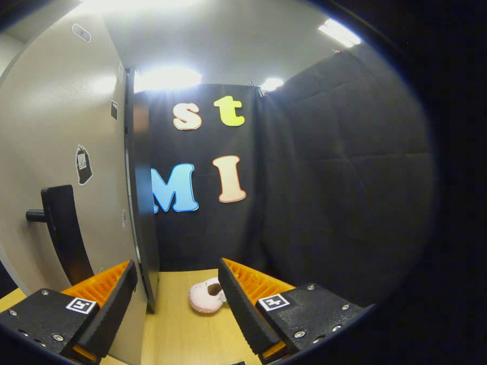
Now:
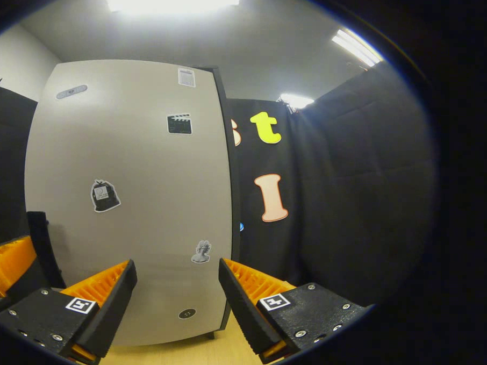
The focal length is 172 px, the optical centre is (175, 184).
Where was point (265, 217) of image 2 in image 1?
[222, 198]
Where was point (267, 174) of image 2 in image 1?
[226, 156]
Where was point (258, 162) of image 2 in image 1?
[218, 144]
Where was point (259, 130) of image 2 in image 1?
[222, 113]
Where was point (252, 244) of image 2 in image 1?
[208, 225]
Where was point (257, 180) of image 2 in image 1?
[215, 161]
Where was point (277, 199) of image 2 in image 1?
[234, 181]
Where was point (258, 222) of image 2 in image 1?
[214, 202]
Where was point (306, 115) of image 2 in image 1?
[272, 98]
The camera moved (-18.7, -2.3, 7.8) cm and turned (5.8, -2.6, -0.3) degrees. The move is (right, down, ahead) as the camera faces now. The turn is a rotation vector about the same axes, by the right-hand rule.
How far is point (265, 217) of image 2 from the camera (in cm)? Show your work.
In image 1: (222, 198)
Lens distortion: too large to triangulate
Depth ≈ 82.5 cm
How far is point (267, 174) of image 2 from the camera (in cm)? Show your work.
In image 1: (226, 156)
Lens distortion: too large to triangulate
Depth ≈ 88.6 cm
